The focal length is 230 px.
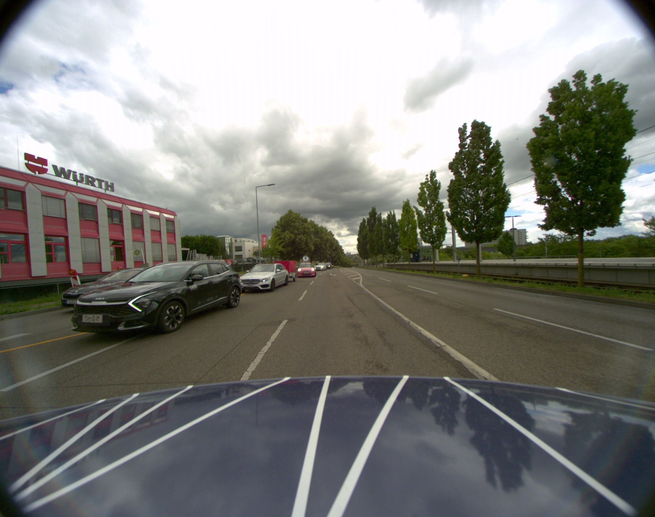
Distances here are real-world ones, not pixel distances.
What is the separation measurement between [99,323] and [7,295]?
98.9 ft

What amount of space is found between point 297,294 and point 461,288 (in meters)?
8.18

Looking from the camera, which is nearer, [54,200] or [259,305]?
[259,305]

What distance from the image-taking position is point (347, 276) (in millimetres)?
21913

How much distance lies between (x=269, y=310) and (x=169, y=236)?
26.2 meters

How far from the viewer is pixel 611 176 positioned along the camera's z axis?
783cm

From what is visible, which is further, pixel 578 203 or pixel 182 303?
pixel 578 203

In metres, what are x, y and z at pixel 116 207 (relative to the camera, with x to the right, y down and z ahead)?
(-19.53, -4.95, 21.11)

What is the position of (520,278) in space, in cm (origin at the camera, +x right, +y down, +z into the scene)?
(1357, 120, 1625)

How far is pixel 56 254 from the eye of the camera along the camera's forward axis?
54.8 ft

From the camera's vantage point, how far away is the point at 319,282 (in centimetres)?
1703

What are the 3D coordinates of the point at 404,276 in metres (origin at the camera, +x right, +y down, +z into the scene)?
(6.31, 1.32, 19.28)

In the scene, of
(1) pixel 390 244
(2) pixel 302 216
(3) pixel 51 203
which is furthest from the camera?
(2) pixel 302 216

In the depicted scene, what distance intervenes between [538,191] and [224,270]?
484 inches

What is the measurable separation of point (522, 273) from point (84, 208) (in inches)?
1383

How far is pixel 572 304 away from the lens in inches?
282

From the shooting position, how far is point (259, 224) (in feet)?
96.1

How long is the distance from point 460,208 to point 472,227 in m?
1.82

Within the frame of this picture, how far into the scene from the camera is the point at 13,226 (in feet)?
48.1

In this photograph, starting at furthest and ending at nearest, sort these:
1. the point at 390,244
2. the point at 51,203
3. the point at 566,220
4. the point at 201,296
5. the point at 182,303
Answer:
1. the point at 390,244
2. the point at 51,203
3. the point at 566,220
4. the point at 201,296
5. the point at 182,303

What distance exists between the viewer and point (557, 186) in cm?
897

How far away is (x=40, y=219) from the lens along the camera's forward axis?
15874 millimetres

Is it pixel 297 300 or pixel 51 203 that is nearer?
pixel 297 300
